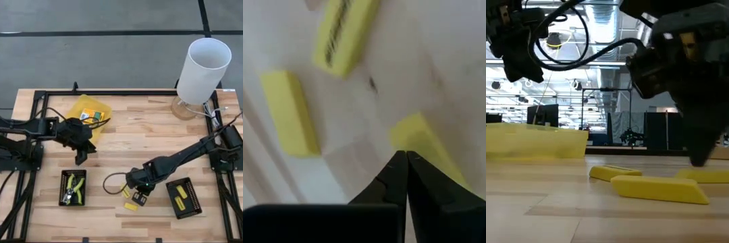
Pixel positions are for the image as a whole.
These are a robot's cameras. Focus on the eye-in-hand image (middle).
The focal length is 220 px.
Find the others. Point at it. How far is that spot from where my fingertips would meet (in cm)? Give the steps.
Where the fingertips would meet: pixel (406, 159), depth ≈ 10.9 cm
Others: pixel (291, 110), depth ≈ 13.1 cm
Forward = object depth - fingertip depth = 13.1 - 10.9 = 2.2 cm
Right of the fingertips ≈ -6.7 cm
Down from the fingertips ≈ -2.5 cm
Straight-line distance = √(forward² + right² + down²) = √(2.2² + (-6.7)² + (-2.5)²) = 7.5 cm
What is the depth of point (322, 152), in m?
0.146
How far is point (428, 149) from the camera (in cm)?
11.6
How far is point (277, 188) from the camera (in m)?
0.171
